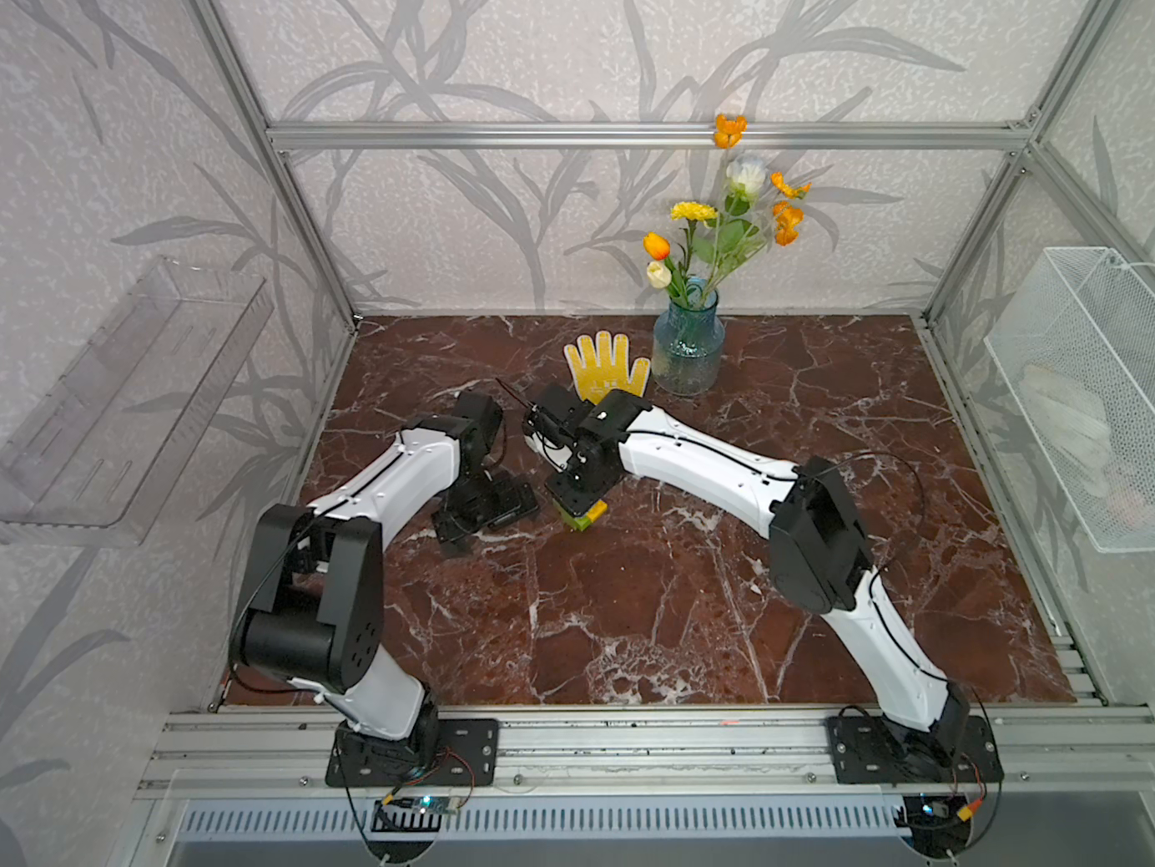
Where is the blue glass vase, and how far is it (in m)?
(689, 335), 1.056 m
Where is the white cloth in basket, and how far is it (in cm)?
(1073, 419), 78.9 cm
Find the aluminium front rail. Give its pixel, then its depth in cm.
(1057, 752), 76.8 cm
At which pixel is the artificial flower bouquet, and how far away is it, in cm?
(716, 245), 96.8 cm
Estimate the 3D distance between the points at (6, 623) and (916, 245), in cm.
136.9
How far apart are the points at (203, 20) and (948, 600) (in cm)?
129.2
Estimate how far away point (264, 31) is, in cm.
85.4
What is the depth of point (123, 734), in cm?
71.8
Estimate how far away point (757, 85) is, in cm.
93.0
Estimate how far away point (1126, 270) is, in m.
0.77
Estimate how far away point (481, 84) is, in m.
0.92
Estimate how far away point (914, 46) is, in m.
0.89
